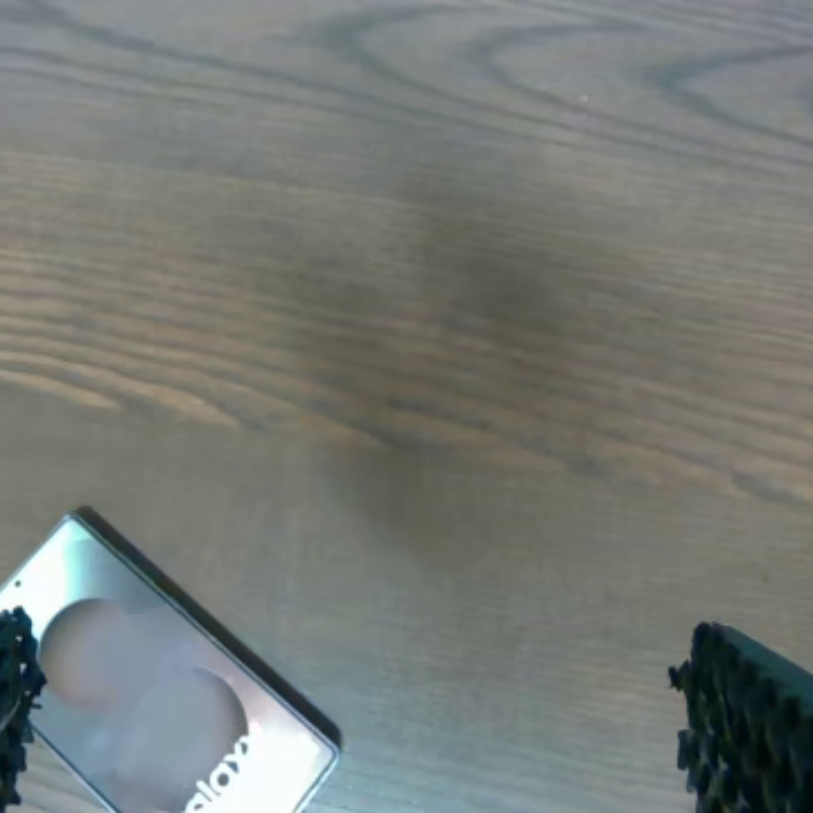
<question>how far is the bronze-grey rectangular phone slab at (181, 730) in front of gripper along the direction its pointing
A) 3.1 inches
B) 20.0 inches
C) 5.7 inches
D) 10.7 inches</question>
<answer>C</answer>
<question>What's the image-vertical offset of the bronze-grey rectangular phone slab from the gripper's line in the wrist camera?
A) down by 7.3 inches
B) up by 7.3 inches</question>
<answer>A</answer>
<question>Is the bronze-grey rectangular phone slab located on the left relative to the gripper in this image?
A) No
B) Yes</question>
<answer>B</answer>
